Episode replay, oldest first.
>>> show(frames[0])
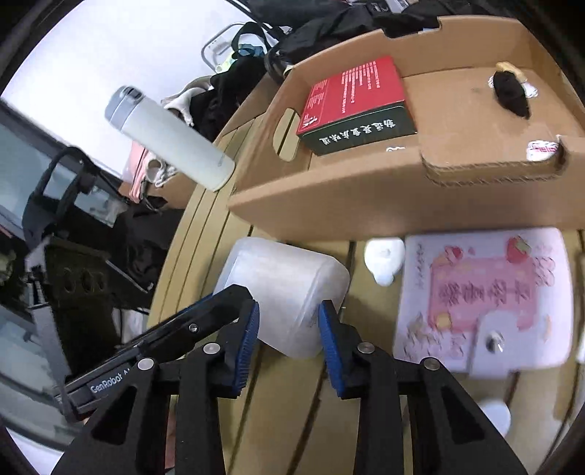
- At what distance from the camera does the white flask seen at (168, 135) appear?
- About 0.246 m
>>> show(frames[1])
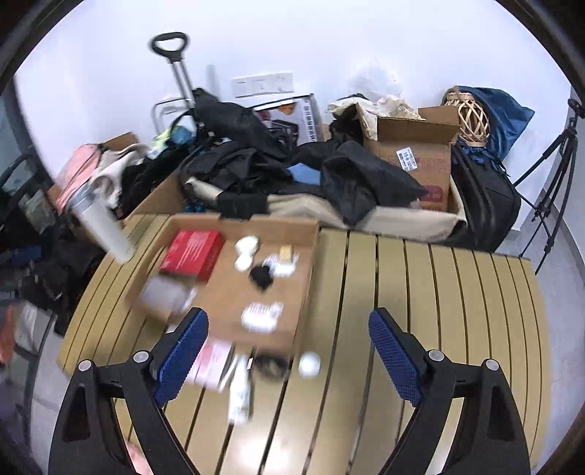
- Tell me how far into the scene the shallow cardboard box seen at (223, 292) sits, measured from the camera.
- About 0.386 m
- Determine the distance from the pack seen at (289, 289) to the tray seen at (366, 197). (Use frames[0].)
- About 0.065 m
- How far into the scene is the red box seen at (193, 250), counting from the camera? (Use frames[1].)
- About 0.411 m
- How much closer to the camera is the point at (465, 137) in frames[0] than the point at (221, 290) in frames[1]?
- 0.272 m
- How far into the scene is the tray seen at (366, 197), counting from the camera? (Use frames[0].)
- About 0.098 m
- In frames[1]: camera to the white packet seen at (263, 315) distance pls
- About 0.350 m
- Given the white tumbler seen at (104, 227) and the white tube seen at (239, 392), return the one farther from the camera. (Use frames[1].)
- The white tumbler
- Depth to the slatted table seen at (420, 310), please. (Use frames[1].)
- About 0.321 m
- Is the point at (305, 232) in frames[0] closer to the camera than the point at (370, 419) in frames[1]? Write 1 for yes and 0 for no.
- 1
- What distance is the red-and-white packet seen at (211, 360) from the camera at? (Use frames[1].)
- About 0.294 m
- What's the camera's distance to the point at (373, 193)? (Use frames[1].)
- About 0.420 m
